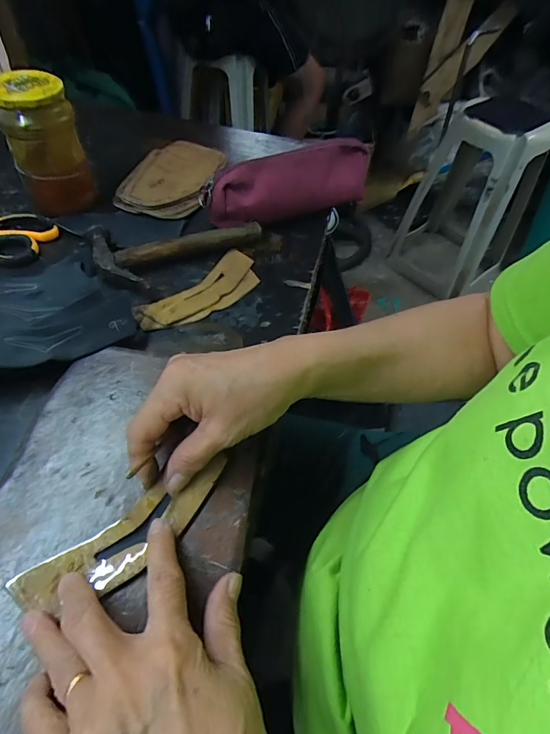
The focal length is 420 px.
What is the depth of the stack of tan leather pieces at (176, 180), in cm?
56.5
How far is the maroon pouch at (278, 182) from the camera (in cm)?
51.4
